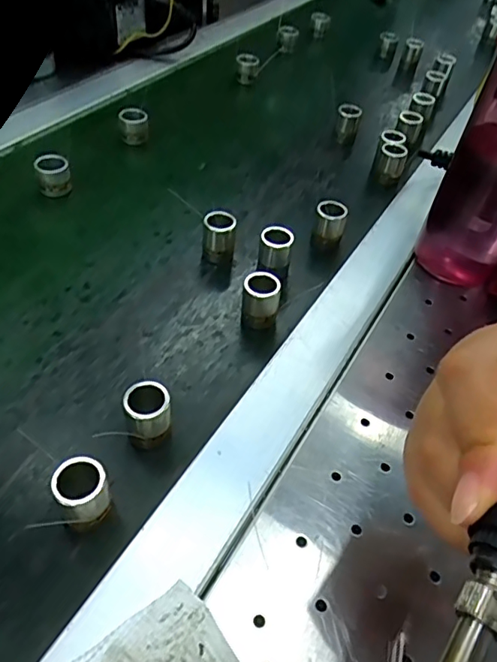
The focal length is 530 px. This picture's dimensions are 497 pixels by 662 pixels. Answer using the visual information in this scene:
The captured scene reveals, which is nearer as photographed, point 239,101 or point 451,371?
point 451,371

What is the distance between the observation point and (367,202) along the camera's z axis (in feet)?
1.650

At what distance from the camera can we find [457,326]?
0.364 metres

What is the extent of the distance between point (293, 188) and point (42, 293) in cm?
25.1

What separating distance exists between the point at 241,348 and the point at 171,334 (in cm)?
4.6

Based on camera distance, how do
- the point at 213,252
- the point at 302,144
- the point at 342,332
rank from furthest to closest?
the point at 302,144, the point at 213,252, the point at 342,332

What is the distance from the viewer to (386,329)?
35.6 cm

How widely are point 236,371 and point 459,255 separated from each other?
0.710 ft

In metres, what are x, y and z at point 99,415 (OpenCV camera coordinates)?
(-0.082, 0.046, 0.291)

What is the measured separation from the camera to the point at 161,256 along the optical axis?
0.395 metres

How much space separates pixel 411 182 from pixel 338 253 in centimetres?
15.4

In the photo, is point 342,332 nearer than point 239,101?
Yes

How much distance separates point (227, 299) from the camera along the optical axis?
14.30 inches

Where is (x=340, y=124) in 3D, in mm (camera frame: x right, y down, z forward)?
(100, -225, 576)

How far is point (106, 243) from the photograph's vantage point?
1.289ft

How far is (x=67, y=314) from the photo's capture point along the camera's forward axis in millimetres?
339

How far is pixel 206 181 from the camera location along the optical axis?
1.541 feet

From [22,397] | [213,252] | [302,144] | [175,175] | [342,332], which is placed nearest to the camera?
[22,397]

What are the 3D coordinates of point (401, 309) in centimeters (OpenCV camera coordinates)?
(10.7, -1.5, 37.2)

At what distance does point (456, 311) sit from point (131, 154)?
325 mm

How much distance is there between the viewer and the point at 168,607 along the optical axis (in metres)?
0.218

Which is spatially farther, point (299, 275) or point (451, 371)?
point (299, 275)

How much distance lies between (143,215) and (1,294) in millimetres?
126
